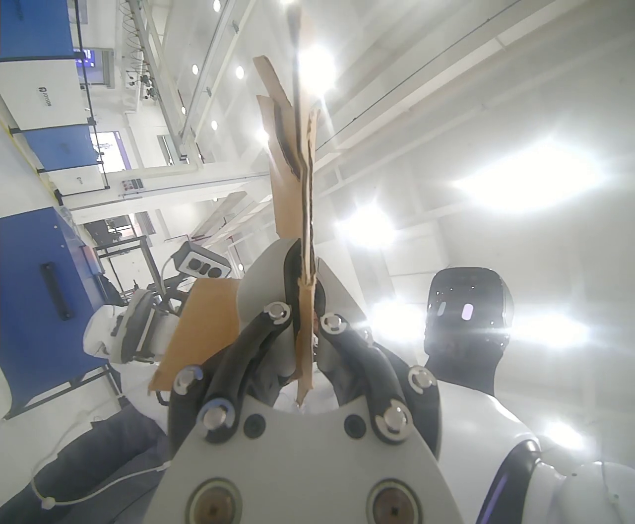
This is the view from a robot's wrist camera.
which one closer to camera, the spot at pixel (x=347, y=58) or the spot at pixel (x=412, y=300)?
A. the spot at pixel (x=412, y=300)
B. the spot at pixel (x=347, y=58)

B.

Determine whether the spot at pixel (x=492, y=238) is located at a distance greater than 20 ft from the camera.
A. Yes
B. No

B.

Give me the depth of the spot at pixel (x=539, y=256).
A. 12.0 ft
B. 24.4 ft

A.

